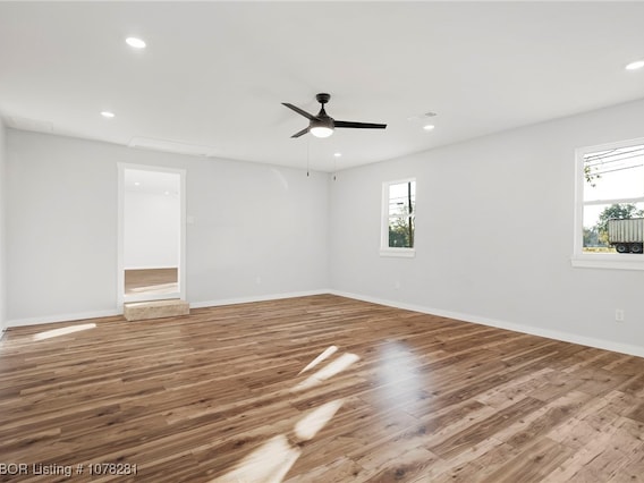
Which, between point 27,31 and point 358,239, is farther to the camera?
point 358,239

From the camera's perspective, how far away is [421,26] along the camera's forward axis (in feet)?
8.53

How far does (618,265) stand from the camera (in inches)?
157

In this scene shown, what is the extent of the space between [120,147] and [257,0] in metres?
4.52

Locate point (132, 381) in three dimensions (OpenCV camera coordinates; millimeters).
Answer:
(-1606, 1185, 3133)

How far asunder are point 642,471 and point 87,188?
673 centimetres

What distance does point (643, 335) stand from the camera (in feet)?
12.5

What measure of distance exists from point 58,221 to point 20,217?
42 cm

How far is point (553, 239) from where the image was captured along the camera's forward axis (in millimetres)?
4531

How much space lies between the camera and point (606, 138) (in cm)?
411

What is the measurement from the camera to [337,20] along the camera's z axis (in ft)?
8.33

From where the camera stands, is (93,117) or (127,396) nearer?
(127,396)

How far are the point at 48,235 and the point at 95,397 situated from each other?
3595 mm

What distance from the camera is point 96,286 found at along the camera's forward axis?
5678mm

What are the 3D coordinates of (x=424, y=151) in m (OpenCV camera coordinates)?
(1.74, -1.52, 6.21)

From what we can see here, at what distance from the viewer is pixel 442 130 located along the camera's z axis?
5.07 meters

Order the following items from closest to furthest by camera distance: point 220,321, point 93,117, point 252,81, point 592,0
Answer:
point 592,0, point 252,81, point 93,117, point 220,321

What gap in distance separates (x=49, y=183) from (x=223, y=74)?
3.66 meters

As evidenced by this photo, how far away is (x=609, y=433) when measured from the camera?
7.55 feet

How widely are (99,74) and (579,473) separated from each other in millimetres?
4590

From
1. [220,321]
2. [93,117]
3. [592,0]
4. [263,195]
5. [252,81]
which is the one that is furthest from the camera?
[263,195]

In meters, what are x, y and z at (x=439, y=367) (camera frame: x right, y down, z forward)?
(1.11, 1.19, 3.46)

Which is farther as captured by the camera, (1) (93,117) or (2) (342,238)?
(2) (342,238)
